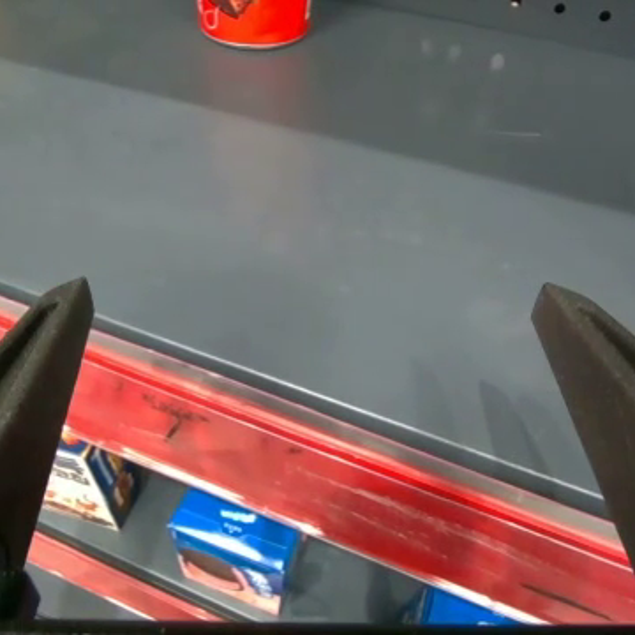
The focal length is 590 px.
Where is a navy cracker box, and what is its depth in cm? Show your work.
Location: (237, 547)
Edges: (170, 523), (290, 574)
Apparent size = √((290 - 170)² + (574 - 523)²) = 130 px
True size ≈ 9.2 cm
Distance from the camera = focal length · true size / apparent size = 590 · 9.2 / 130 = 41.8 cm
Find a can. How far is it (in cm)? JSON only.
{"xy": [261, 34], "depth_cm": 32.1}
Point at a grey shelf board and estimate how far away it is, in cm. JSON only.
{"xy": [320, 201], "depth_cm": 22.7}
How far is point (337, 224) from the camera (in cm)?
21.9
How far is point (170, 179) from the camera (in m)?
0.236
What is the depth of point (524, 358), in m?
0.181
